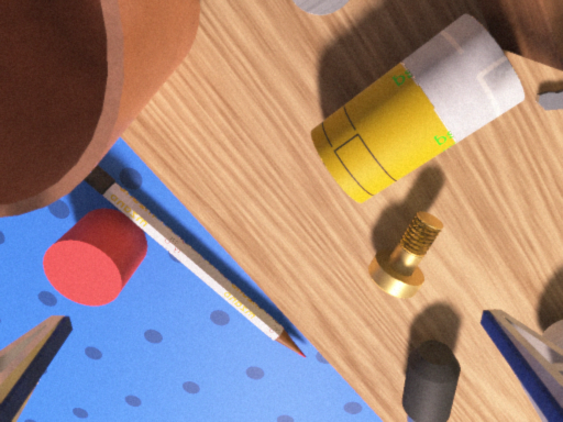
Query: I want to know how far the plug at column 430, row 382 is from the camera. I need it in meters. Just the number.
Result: 0.192
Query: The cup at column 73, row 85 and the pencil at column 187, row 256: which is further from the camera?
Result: pencil
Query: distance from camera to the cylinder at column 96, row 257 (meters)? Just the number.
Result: 0.174
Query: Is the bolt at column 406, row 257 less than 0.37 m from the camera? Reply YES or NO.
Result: YES
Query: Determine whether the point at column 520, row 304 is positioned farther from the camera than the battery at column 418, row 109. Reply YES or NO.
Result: YES
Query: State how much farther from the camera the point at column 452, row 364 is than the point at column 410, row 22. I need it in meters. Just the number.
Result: 0.048
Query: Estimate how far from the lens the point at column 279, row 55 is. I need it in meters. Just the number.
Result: 0.155
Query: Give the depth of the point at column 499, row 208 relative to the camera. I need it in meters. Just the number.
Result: 0.173
